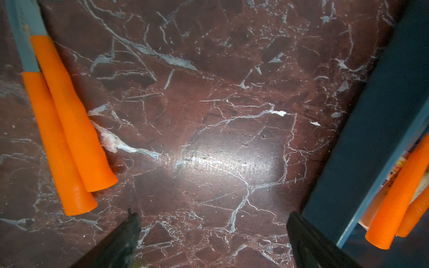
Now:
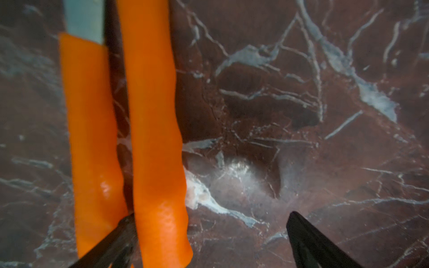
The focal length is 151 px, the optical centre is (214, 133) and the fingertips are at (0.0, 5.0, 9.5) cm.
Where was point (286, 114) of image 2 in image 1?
[135, 81]
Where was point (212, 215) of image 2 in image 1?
[128, 155]
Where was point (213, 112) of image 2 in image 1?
[98, 89]
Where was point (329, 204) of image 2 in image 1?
[197, 131]
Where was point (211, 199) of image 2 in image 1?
[122, 142]
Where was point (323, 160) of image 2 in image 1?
[172, 102]
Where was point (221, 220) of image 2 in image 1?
[136, 157]
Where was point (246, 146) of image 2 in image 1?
[124, 104]
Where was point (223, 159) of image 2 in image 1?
[116, 114]
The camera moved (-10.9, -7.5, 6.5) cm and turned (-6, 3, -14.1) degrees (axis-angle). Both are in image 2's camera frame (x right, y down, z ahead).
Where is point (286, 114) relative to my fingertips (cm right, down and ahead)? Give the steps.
Match in image 1: (135, 81)
Lens distortion: small
Corrected for the turn = (135, 81) rotated by (6, -3, 14.1) degrees = (139, 40)
Parallax in x = 139 − 286 = -147 px
Pixels from centre = 139 − 214 = -75 px
Depth = (focal length × move right − pixels from centre × move ahead) ÷ parallax = (151 × (-10.9) − (-75) × 6.5) ÷ (-147) = (-1645.9 − (-487.5)) ÷ (-147) = -1158.4 ÷ (-147) = 7.9 cm
Right of the camera = (x − centre x) × depth ÷ focal length = (286 − 214) × 7.9 ÷ 151 = 3.8 cm
Down from the camera = (y − centre y) × depth ÷ focal length = (114 − 133) × 7.9 ÷ 151 = -1.0 cm
From the fingertips = (right, down, depth) − fingertips = (3.8, -1.0, 7.9) − (0.0, 5.0, 9.5) = (3.8, -6.0, -1.6) cm
Between the fingers? no
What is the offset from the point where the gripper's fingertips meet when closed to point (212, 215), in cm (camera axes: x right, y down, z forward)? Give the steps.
Match in image 1: (128, 155)
Lens distortion: small
Corrected for the turn = (128, 155) rotated by (6, -3, 14.1) degrees = (117, 116)
Parallax in y = 116 − 215 = -99 px
Pixels from centre = 116 − 133 = -17 px
Depth = (focal length × move down − pixels from centre × move ahead) ÷ parallax = (151 × (-7.5) − (-17) × 6.5) ÷ (-99) = (-1132.5 − (-110.5)) ÷ (-99) = -1022 ÷ (-99) = 10.3 cm
Right of the camera ≈ -0.1 cm
Down from the camera ≈ 5.2 cm
From the fingertips = (right, down, depth) − fingertips = (-0.1, 5.2, 10.3) − (0.0, 5.0, 9.5) = (-0.1, 0.2, 0.8) cm
Between the fingers? maybe
